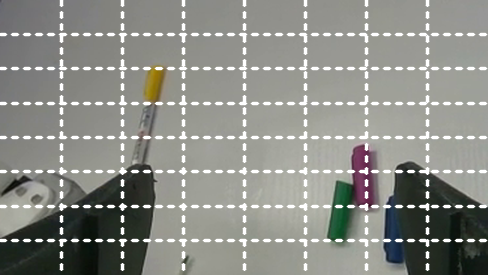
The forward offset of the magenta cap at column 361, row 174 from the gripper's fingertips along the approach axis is 4.1 inches.
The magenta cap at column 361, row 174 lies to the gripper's right.
